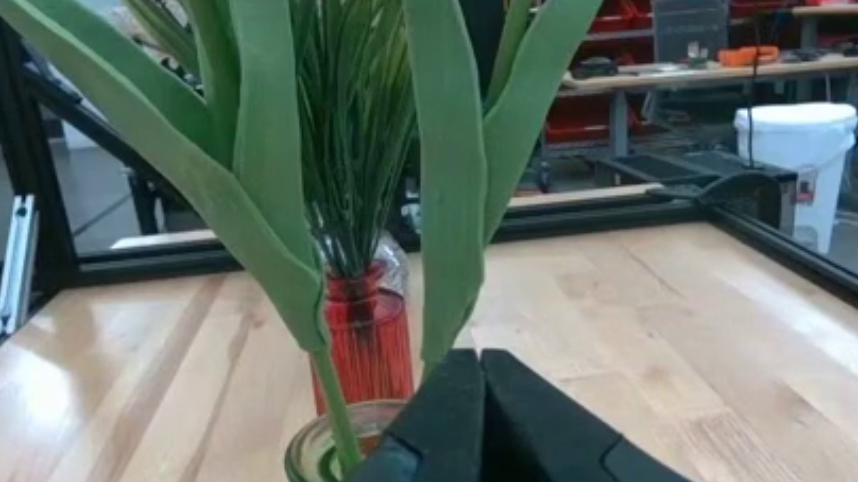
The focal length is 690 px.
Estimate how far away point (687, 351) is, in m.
0.49
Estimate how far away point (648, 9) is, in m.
3.97
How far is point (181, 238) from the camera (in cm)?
85.8
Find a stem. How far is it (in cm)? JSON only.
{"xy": [345, 440], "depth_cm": 17.2}
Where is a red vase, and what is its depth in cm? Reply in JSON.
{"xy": [364, 308], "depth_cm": 33.1}
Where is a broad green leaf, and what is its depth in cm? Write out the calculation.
Pixel: (436, 28)
Opposite edges: (419, 130), (481, 126)
Apparent span = √((481 − 419)² + (130 − 126)²) = 62 px
Actual span ≈ 1.3 cm
Depth = focal length × actual span ÷ apparent span = 690 × 1.3 ÷ 62 = 14.5 cm
